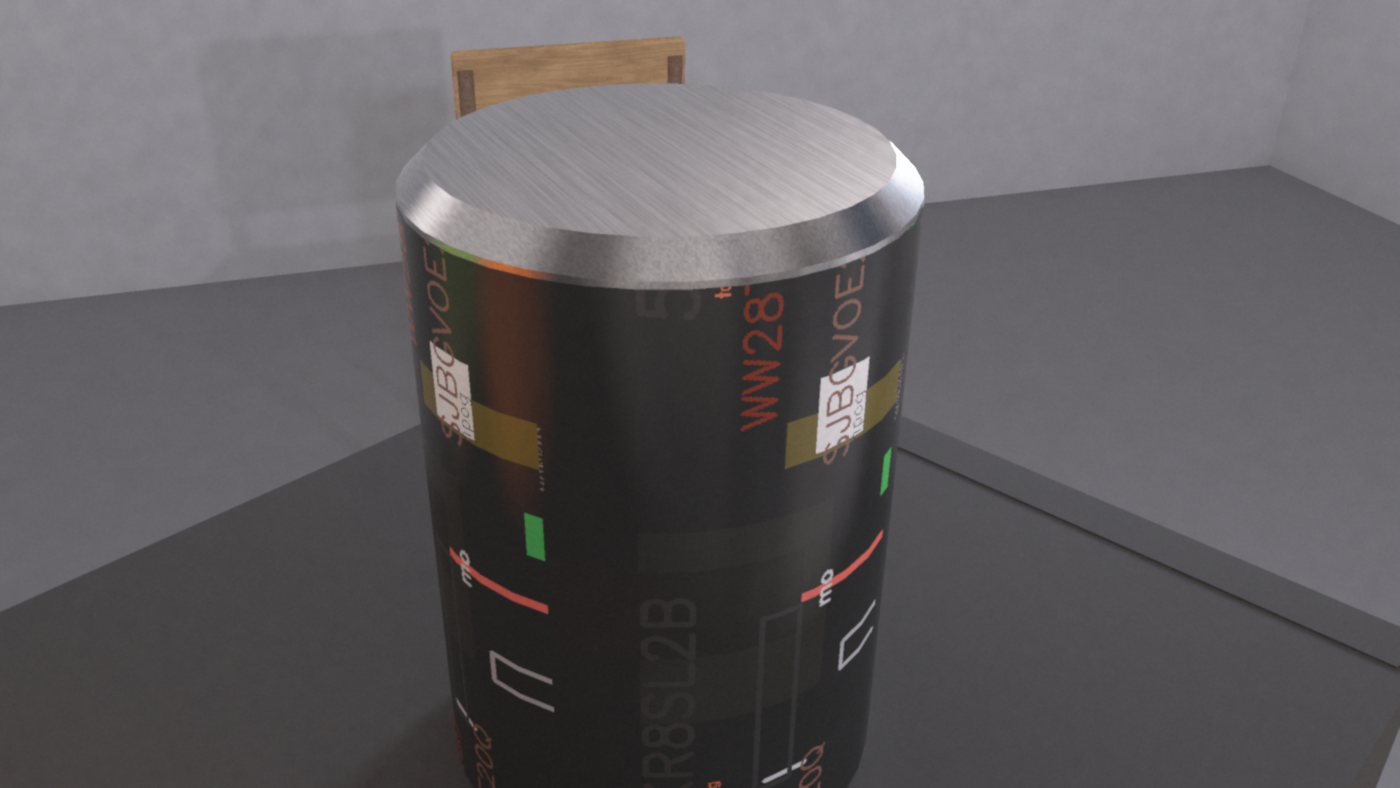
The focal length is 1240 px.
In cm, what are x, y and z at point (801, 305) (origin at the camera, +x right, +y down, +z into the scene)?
(1.2, -1.1, 15.0)

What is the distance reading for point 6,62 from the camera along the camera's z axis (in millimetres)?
2921

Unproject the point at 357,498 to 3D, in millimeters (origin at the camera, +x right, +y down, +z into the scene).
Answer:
(-81, 25, 291)

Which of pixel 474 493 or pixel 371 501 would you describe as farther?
pixel 371 501

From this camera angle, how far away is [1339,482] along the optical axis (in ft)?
8.332

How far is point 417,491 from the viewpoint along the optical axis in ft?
0.963

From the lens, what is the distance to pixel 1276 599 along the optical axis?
0.859 feet

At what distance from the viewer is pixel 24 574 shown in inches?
87.35

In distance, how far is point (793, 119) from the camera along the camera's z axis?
186 millimetres

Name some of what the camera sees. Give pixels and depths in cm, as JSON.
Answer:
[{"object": "can", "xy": [660, 429], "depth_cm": 15.3}]

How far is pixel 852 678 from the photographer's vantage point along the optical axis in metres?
0.194

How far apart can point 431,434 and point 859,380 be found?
61mm

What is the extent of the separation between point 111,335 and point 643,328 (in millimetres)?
3237

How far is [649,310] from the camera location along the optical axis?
0.477ft

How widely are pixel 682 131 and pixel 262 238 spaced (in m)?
3.360

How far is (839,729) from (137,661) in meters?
0.139

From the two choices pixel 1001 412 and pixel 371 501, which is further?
pixel 1001 412

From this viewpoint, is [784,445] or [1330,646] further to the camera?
[1330,646]
